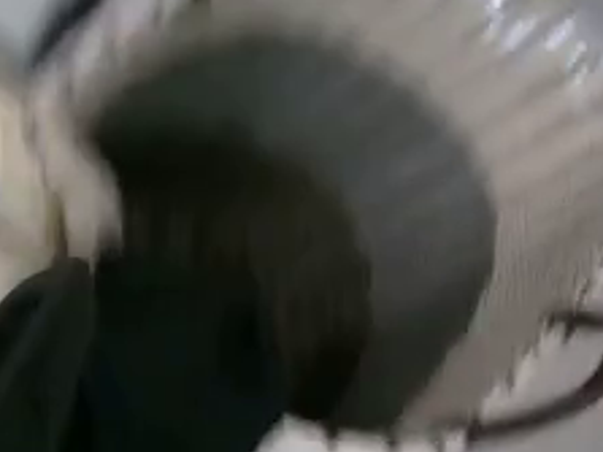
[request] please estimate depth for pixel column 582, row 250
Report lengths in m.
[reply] Approx. 0.643 m.
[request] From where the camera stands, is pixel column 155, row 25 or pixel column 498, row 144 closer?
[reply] Pixel column 155, row 25.
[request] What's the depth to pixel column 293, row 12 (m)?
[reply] Approx. 0.655 m.
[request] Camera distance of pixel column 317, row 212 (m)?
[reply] Approx. 0.878 m.
